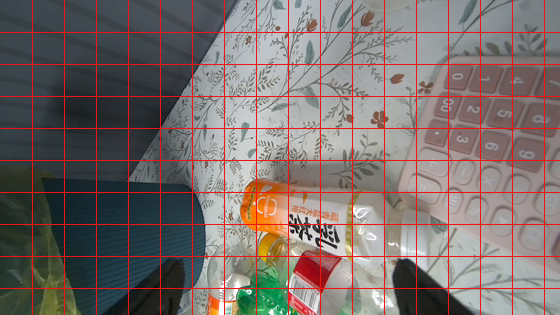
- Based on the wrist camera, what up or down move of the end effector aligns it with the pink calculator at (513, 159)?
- 1.8 cm up in the tool frame.
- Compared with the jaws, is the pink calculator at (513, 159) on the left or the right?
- Right, judging by the image.
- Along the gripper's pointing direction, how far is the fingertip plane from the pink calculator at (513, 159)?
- Something like 6.0 cm.
